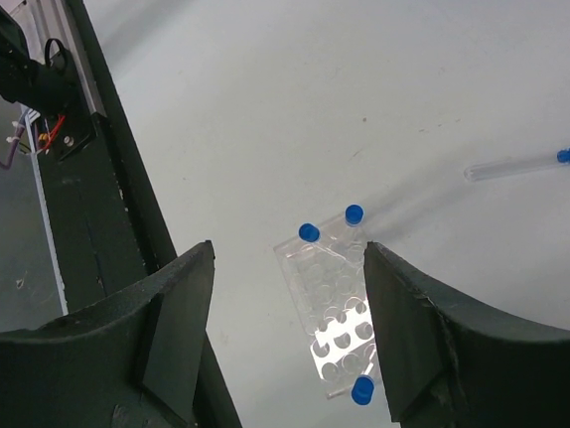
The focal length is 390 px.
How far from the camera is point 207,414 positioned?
14.91 inches

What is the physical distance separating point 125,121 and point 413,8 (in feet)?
1.28

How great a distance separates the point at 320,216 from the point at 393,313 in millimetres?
271

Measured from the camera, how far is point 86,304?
1.510ft

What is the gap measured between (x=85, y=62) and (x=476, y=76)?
0.57 m

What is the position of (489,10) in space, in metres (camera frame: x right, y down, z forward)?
(0.197, -0.196, 0.364)

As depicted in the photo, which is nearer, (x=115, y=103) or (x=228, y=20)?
(x=228, y=20)

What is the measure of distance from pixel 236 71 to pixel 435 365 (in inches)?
17.77

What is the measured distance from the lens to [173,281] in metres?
0.10

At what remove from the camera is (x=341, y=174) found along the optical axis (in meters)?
0.38

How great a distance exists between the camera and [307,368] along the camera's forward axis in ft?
1.13

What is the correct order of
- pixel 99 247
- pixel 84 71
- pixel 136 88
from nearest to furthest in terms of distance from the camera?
pixel 99 247
pixel 136 88
pixel 84 71

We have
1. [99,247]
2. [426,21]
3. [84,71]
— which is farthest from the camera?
[84,71]

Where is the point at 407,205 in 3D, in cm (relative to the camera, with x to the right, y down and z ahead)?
(11.0, -0.8, 34.6)

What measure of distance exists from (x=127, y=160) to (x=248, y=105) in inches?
7.43

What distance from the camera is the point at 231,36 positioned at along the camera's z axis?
0.49 meters

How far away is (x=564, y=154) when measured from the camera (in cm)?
30.1

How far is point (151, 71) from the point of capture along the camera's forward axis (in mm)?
533

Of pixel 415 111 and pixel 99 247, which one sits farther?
pixel 99 247

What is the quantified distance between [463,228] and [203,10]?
440 mm

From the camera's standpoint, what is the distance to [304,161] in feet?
1.31

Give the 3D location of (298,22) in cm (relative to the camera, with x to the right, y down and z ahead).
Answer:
(1.6, -22.6, 45.2)

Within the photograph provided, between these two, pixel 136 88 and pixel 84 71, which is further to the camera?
pixel 84 71
